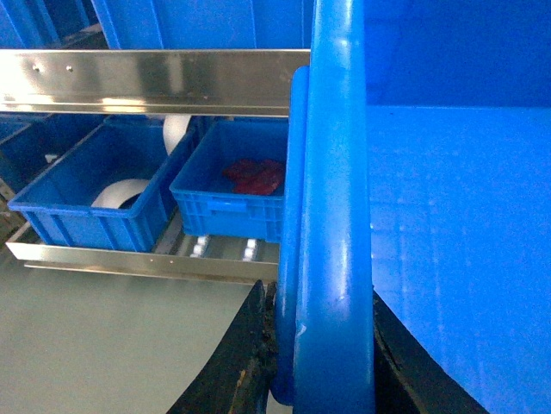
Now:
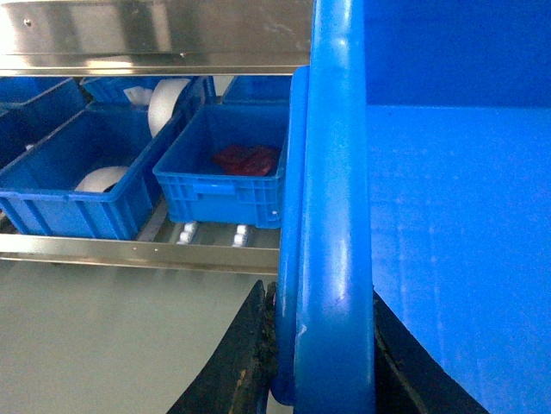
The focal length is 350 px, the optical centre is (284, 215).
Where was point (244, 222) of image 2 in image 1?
[254, 236]
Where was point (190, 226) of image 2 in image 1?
[203, 239]
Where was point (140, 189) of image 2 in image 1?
[157, 204]
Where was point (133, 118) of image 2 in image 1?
[148, 133]
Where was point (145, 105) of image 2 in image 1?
[161, 120]
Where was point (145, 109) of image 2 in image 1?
[160, 125]
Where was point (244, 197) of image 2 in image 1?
[255, 215]
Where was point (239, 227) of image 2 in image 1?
[249, 241]
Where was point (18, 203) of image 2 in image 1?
[44, 216]
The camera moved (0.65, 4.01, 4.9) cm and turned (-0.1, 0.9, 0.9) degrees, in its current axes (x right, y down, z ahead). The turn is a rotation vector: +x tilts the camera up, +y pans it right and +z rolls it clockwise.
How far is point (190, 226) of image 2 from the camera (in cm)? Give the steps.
Same point in image 1: (203, 239)
Lens distortion: small
Corrected for the turn = (203, 239) rotated by (0.1, -0.9, -0.9) degrees = (198, 240)
Disparity in y = 240 - 226 = 14 px
Pixels from centre = 240 - 215 = 25 px
Depth = (focal length * move down - pixels from centre * move ahead) / disparity = (350 * 4.01 - 25 * 4.9) / 14 = (1403.5 - 122.5) / 14 = 1281 / 14 = 91.5 cm
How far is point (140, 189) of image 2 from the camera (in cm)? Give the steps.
Same point in image 1: (157, 204)
Lens distortion: small
Corrected for the turn = (157, 204) rotated by (0.1, -0.9, -0.9) degrees = (151, 205)
Disparity in y = 205 - 189 = 16 px
Pixels from centre = 205 - 215 = -10 px
Depth = (focal length * move down - pixels from centre * move ahead) / disparity = (350 * 4.01 - (-10) * 4.9) / 16 = (1403.5 - (-49)) / 16 = 1452.5 / 16 = 90.8 cm
